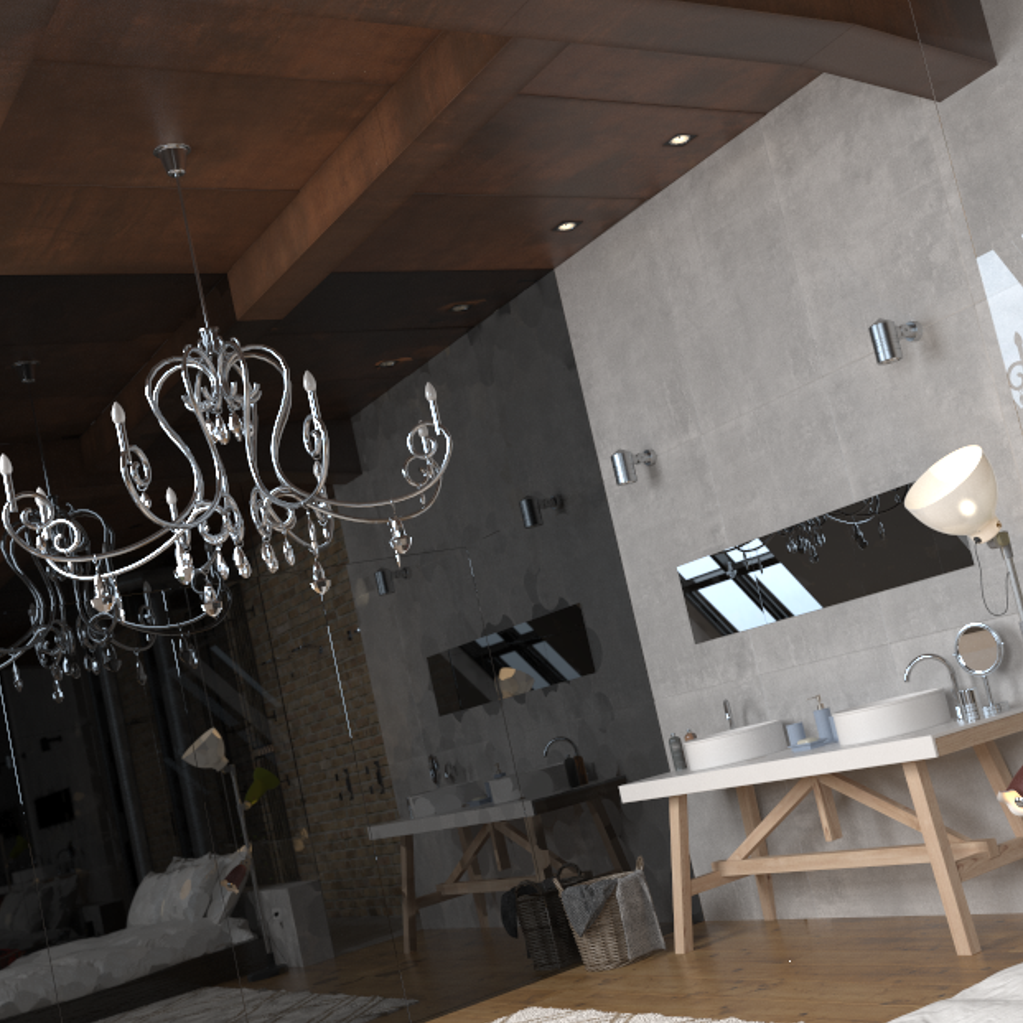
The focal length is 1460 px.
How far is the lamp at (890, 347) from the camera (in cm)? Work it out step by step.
Edge pixels: (869, 335), (921, 335)
True span: about 19.6 cm
Apparent span = 921 - 869 = 52 px
Distance from the camera = focal length * true span / apparent span = 1460 * 19.6 / 52 = 550.3 cm
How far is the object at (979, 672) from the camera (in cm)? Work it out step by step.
Edge pixels: (993, 629), (986, 715)
True span: about 31.9 cm
Apparent span = sqrt((993 - 986)^2 + (715 - 629)^2) = 86 px
Distance from the camera = focal length * true span / apparent span = 1460 * 31.9 / 86 = 541.6 cm
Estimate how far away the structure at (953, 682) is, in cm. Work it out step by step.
Edge pixels: (903, 670), (964, 715)
True span: about 28.5 cm
Apparent span = sqrt((964 - 903)^2 + (715 - 670)^2) = 76 px
Distance from the camera = focal length * true span / apparent span = 1460 * 28.5 / 76 = 547.5 cm
